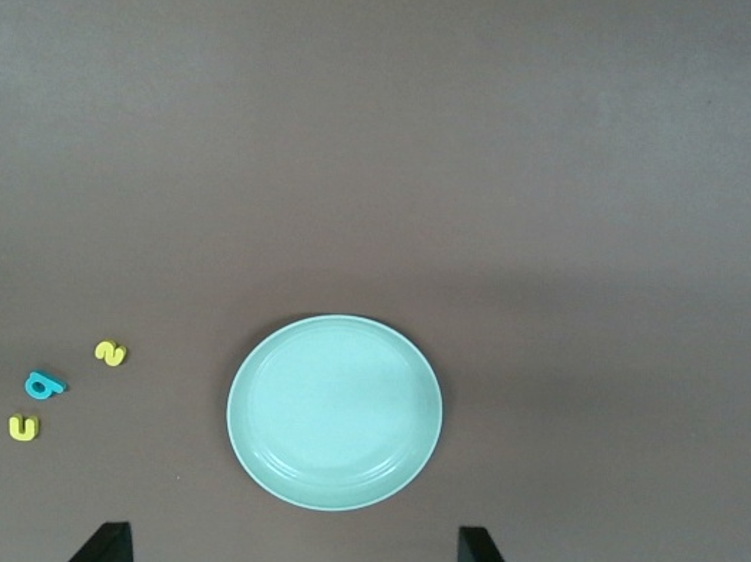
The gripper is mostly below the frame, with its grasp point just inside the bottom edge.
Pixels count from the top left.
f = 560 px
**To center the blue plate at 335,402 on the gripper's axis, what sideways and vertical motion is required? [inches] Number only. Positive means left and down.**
-0.5, 1.8

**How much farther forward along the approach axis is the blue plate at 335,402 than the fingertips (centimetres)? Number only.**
36.0

